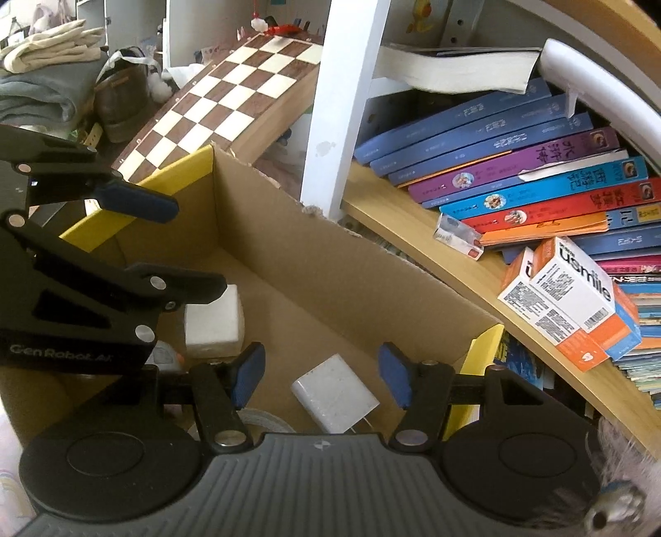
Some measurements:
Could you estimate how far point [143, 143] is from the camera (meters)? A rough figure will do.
0.29 m
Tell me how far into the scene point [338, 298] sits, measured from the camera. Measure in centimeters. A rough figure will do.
23 cm
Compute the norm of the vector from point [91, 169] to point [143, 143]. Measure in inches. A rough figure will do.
8 in
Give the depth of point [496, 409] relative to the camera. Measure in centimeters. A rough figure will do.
6 cm
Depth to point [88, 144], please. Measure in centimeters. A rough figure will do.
29 cm
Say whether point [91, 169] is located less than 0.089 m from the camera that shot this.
no
